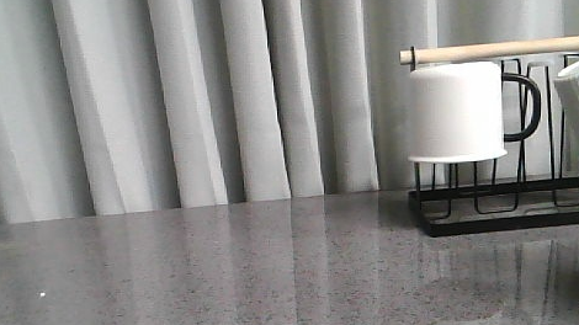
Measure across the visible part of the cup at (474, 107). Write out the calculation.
True size ≈ 8.8 cm
Edges: (474, 62), (474, 160)
Size in pixels = 160 − 62 = 98 px
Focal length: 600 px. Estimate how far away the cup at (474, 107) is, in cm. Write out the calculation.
Depth = focal length × true size / size in pixels = 600 × 8.8 / 98 = 53.9 cm
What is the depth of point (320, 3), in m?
0.742
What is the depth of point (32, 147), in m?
0.746
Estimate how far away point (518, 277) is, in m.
0.496
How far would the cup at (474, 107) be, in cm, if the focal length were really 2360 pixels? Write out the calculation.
Depth = focal length × true size / size in pixels = 2360 × 8.8 / 98 = 211.9 cm
